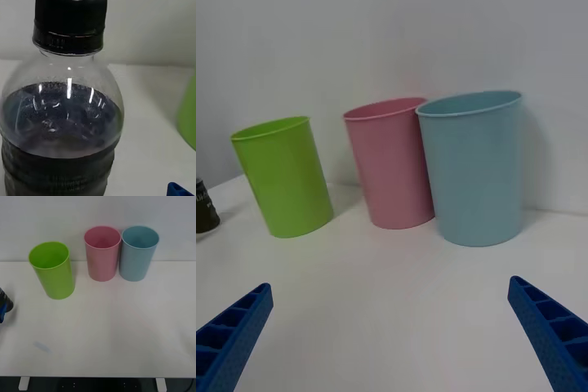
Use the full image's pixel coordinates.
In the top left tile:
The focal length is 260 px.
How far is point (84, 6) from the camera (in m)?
0.099
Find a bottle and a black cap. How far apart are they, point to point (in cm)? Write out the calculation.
Bottle: at (60, 154), depth ≈ 12.3 cm
Black cap: at (70, 7), depth ≈ 9.9 cm
Offset in the image plane ≈ 6.0 cm
Depth offset = 12.3 - 9.9 = 2.4 cm
Distance = sqrt(offset in the image plane^2 + depth offset^2) = sqrt(6.0^2 + 2.4^2) = 6.5 cm
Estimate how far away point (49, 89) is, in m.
0.120
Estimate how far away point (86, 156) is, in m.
0.127
